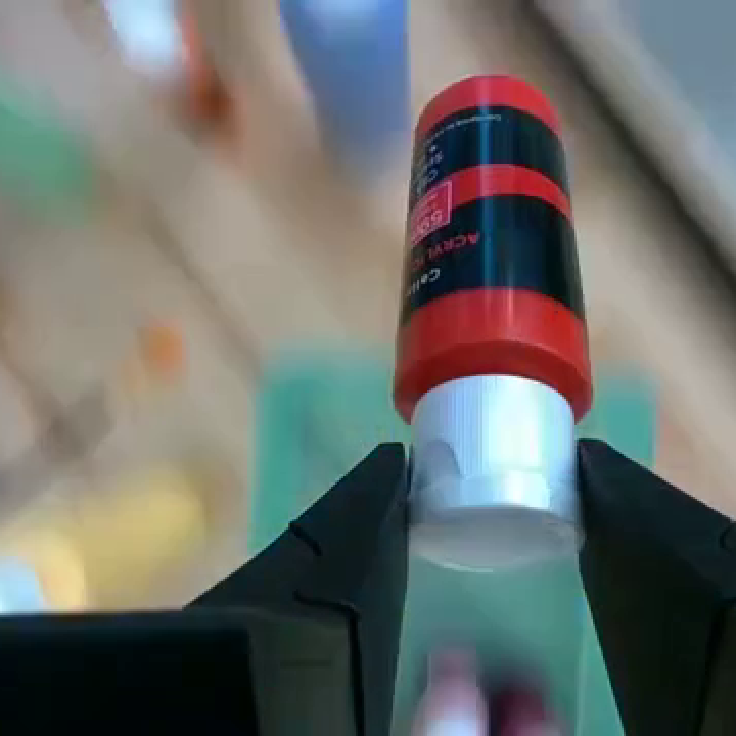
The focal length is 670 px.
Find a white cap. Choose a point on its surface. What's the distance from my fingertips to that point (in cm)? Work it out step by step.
Where the fingertips would meet: at (506, 480), depth: about 10.9 cm
White cap: at (495, 501), depth: about 8.8 cm
Ahead = object depth - fingertip depth = 8.8 - 10.9 = -2.1 cm
Right of the fingertips: about -0.3 cm
Down from the fingertips: about -0.1 cm
Distance = sqrt(ahead^2 + right^2 + down^2) = sqrt((-2.1)^2 + (-0.3)^2 + (-0.1)^2) = 2.1 cm
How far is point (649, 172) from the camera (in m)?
0.38
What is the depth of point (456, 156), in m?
0.13
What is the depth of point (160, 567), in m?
0.36
